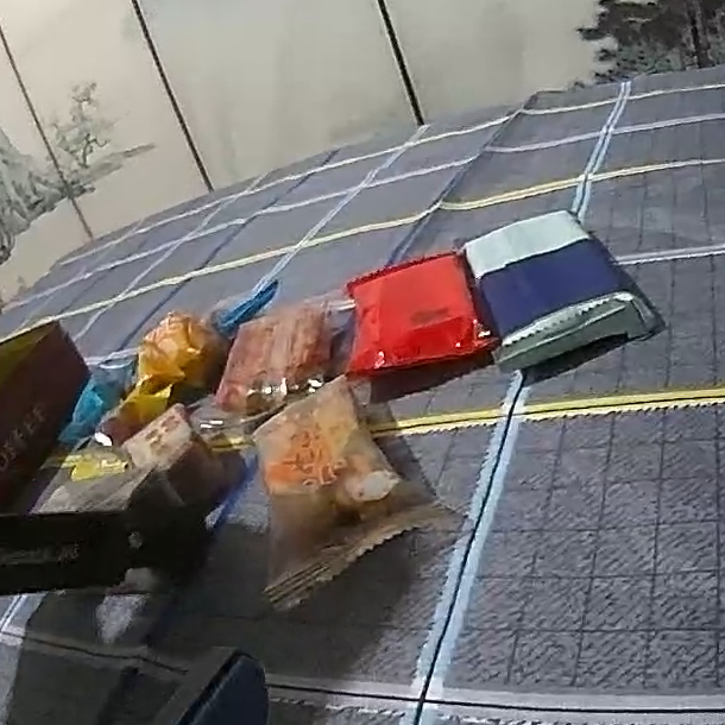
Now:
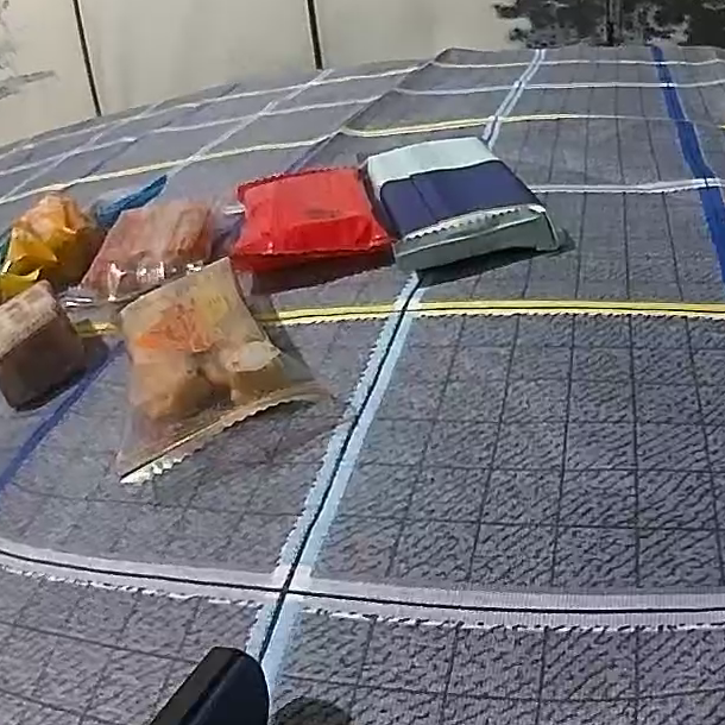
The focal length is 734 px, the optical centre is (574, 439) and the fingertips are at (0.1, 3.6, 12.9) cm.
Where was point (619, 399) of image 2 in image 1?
[705, 496]
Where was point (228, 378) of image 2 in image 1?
[356, 505]
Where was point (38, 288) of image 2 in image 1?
[173, 413]
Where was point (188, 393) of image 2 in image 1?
[322, 522]
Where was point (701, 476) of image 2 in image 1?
out of view
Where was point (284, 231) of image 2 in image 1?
[394, 339]
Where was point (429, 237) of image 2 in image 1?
[526, 340]
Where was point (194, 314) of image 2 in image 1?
[319, 441]
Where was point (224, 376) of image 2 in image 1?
[352, 503]
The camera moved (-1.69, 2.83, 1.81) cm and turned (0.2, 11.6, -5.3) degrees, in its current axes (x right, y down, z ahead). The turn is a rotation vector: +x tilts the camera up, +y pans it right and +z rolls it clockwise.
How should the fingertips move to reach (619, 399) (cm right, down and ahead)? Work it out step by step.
Same point in image 1: (705, 496)
Lens distortion: small
Corrected for the turn = (705, 496) rotated by (-0.2, -11.6, 5.3) degrees = (549, 503)
Shift in y = 503 - 399 = 104 px
Pixels from centre = 503 - 439 = 64 px
Depth = (focal length * move down - pixels from centre * move ahead) / shift = (734 * 2.83 - 64 * 1.81) / 104 = (2077.22 - 115.84) / 104 = 1961.38 / 104 = 18.9 cm
Right of the camera = (x - centre x) * depth / focal length = (619 - 574) * 18.9 / 734 = 1.2 cm
Down from the camera = (y - centre y) * depth / focal length = (399 - 439) * 18.9 / 734 = -1.0 cm
From the fingertips = (right, down, depth) - fingertips = (1.2, -1.0, 18.9) - (0.1, 3.6, 12.9) = (1.1, -4.6, 6.0) cm
Is that point where the fingertips would close? no
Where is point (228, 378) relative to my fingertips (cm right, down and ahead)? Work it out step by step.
Same point in image 1: (356, 505)
Lens distortion: too large to triangulate
Estimated depth ~ 17.4 cm
Right of the camera ~ -8.9 cm
Down from the camera ~ -1.6 cm
From the fingertips = (right, down, depth) - fingertips = (-8.9, -1.6, 17.4) - (0.1, 3.6, 12.9) = (-9.0, -5.2, 4.5) cm
Is that point where the fingertips would close? no
